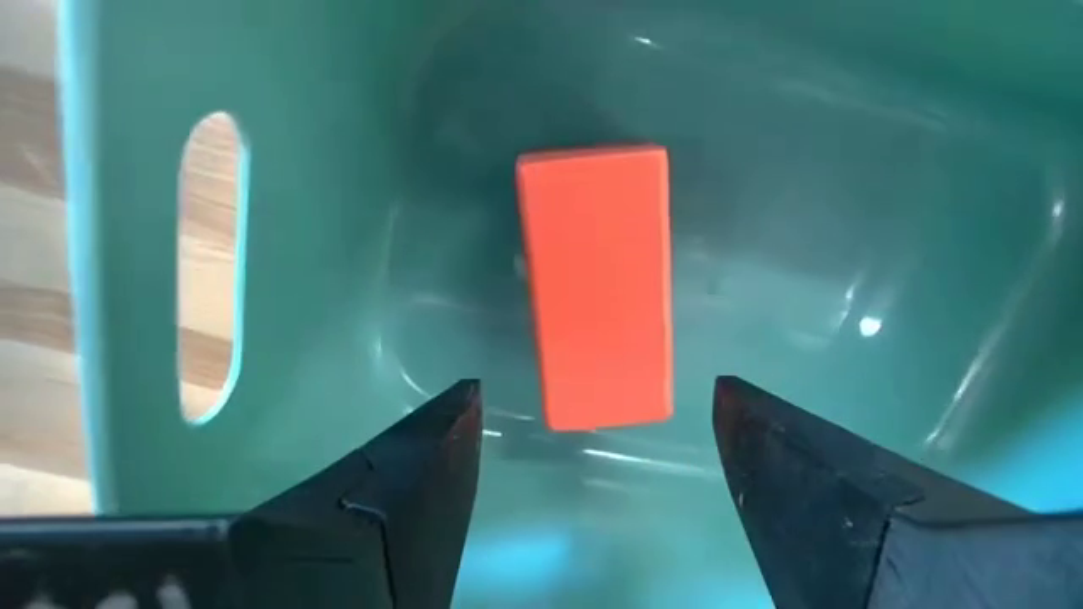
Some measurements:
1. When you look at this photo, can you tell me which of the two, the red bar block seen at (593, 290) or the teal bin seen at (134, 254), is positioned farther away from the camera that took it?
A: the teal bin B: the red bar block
B
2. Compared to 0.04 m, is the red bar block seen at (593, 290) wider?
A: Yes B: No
B
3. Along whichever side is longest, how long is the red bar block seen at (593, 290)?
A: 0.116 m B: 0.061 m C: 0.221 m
B
